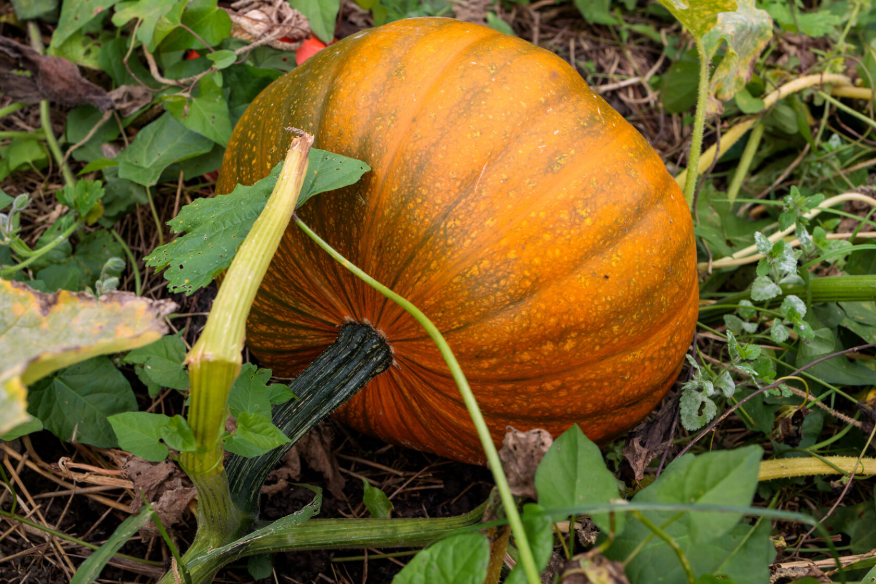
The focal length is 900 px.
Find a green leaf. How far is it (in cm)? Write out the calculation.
Pixel: (236, 221)
Endpoints: (156, 268), (356, 159)
Apparent span = √((356 - 156)² + (268 - 159)²) = 228 px
Physical span ≈ 13.2 cm
Distance = focal length · physical span / apparent span = 900 · 13.2 / 228 = 52.1 cm
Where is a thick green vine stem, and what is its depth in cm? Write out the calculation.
Pixel: (234, 311)
Endpoints: (186, 470), (303, 133)
Apparent span = √((303 - 186)² + (470 - 133)²) = 357 px
Physical span ≈ 17.8 cm
Distance = focal length · physical span / apparent span = 900 · 17.8 / 357 = 44.9 cm
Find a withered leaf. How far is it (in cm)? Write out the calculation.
Pixel: (524, 458)
Endpoints: (518, 496), (527, 430)
Apparent span = √((527 - 518)² + (496 - 430)²) = 67 px
Physical span ≈ 3.5 cm
Distance = focal length · physical span / apparent span = 900 · 3.5 / 67 = 47.0 cm
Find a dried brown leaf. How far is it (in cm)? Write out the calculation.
Pixel: (651, 438)
Endpoints: (632, 470), (677, 396)
Apparent span = √((677 - 632)² + (470 - 396)²) = 87 px
Physical span ≈ 6.2 cm
Distance = focal length · physical span / apparent span = 900 · 6.2 / 87 = 64.1 cm
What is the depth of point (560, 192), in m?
0.533
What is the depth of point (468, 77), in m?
0.555
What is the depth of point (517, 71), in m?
0.562
